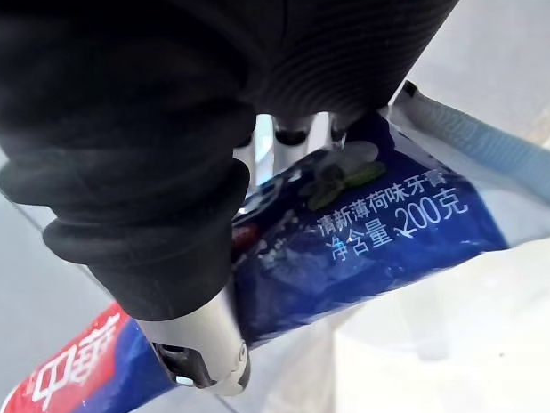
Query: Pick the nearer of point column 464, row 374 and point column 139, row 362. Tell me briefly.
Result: Point column 139, row 362, by the look of it.
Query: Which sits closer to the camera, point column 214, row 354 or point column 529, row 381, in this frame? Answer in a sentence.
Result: Point column 214, row 354 sits closer.
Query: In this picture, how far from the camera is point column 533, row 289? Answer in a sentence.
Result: I'd say 11.0 inches.
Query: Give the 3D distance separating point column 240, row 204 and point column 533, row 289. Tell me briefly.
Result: approx 14.1 inches
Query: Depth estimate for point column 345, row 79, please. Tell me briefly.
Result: About 2.8 inches.
